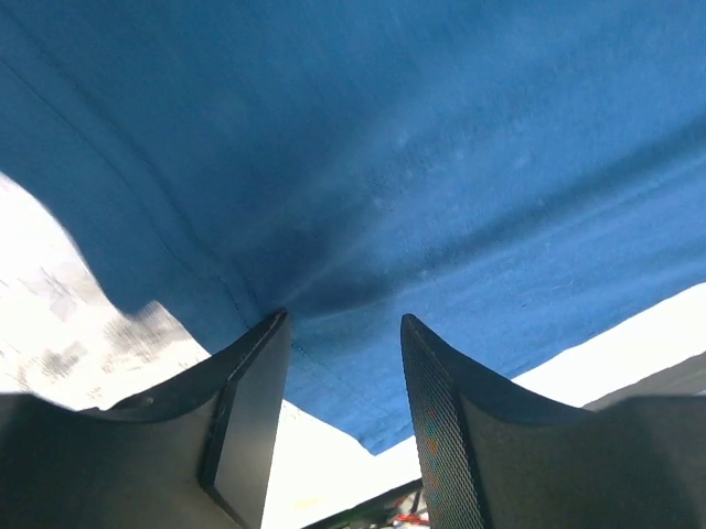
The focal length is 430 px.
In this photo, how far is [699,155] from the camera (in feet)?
0.502

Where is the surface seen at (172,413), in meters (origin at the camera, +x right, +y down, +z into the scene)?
(-0.025, 0.022, 0.064)

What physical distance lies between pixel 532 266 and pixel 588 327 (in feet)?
0.246

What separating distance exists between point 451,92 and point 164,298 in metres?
0.102

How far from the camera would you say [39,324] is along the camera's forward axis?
0.386ft

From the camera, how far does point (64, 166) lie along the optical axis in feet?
0.316

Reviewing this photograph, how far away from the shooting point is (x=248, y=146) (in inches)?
4.36

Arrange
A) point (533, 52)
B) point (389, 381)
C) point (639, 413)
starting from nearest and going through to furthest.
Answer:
1. point (639, 413)
2. point (533, 52)
3. point (389, 381)

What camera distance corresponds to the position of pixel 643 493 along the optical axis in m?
0.032

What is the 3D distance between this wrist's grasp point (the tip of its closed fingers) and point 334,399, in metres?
0.068

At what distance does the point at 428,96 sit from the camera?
113 mm

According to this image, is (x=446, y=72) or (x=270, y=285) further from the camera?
(x=270, y=285)

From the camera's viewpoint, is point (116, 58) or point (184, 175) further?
point (184, 175)

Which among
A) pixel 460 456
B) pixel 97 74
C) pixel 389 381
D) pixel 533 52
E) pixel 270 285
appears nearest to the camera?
pixel 460 456

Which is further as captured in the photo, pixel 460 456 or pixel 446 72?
pixel 446 72

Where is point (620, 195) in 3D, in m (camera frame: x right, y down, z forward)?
(0.101, -0.027, 0.157)

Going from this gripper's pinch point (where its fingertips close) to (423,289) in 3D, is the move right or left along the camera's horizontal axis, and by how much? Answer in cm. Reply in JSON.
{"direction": "right", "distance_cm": 3.1}

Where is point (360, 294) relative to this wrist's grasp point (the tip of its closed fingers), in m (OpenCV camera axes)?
(0.007, -0.008, 0.007)

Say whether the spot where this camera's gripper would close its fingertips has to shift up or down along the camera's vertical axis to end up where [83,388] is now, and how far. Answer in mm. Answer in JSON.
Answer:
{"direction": "down", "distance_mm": 22}

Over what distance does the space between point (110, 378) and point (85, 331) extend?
2.6 centimetres

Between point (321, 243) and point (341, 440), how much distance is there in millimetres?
143

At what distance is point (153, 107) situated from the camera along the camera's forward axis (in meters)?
0.098

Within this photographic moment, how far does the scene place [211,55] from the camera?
0.093 m

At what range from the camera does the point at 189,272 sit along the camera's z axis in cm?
13.2

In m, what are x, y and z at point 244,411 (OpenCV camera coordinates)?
(-0.021, 0.030, 0.090)

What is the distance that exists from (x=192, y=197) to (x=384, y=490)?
0.967ft

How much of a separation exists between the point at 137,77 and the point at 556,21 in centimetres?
10.1
